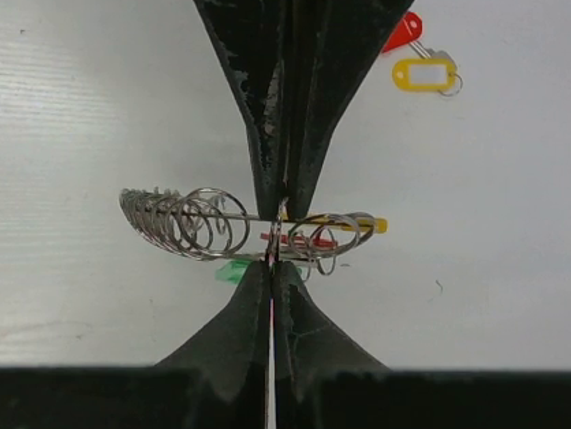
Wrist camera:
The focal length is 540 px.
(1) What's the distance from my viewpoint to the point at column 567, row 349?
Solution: 41.4 centimetres
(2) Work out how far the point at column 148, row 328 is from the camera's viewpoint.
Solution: 31.8 centimetres
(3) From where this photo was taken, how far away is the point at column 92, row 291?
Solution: 30.9 centimetres
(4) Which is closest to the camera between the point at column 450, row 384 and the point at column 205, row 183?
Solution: The point at column 450, row 384
